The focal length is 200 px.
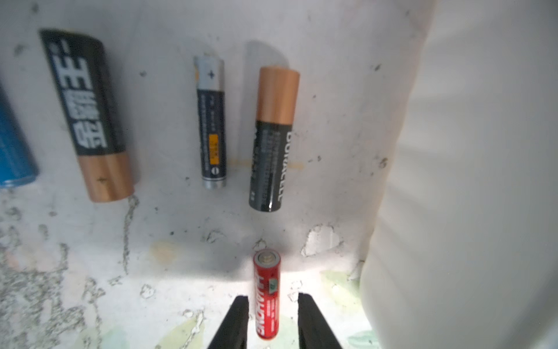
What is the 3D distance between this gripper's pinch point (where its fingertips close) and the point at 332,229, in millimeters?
42

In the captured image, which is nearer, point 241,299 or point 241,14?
point 241,14

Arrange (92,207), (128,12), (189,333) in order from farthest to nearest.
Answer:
(189,333) > (92,207) > (128,12)

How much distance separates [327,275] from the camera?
4.21 inches

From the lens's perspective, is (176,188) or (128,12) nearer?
(128,12)

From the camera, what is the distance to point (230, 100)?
0.238ft

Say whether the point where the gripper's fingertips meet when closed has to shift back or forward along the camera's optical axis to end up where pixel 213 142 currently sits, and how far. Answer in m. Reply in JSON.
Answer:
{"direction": "back", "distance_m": 0.025}

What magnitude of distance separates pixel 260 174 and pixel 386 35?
65 mm

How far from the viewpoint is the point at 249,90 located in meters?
0.07

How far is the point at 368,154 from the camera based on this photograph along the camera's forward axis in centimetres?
8.6

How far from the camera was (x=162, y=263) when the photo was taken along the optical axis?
9.5cm

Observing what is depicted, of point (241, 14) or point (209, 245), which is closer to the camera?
point (241, 14)

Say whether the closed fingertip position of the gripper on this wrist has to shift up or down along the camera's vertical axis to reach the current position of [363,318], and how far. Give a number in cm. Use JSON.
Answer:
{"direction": "down", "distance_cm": 2.8}

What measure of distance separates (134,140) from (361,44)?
0.295ft

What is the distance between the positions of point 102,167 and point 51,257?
6.1 centimetres

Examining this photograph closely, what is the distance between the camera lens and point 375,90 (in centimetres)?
7.6

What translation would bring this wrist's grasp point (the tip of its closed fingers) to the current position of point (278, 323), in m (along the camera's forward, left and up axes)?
(0.012, -0.003, -0.020)

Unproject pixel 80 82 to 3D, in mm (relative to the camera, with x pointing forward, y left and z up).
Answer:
(56, 56, 28)

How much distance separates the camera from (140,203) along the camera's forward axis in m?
0.08

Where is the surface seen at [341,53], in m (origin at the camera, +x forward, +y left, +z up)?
(0.071, -0.025, 0.045)

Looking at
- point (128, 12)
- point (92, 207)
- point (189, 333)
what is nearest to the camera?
point (128, 12)

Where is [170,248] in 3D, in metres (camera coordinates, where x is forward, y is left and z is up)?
(0.093, 0.049, -0.028)

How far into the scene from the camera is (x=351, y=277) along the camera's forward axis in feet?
0.36

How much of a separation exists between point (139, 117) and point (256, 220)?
6.0 cm

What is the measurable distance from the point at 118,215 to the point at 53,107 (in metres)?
0.04

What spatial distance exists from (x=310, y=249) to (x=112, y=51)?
107mm

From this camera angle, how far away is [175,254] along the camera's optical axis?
0.09 metres
